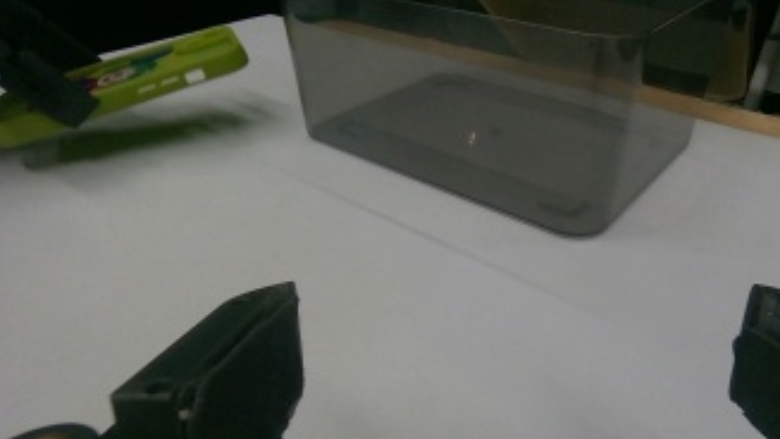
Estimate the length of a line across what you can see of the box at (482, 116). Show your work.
True span ≈ 24.2 cm
Edge pixels: (306, 116), (690, 116)
Span in the image = 690 - 306 = 384 px
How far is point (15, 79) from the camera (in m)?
0.272
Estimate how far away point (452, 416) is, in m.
0.186
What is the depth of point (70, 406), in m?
0.189
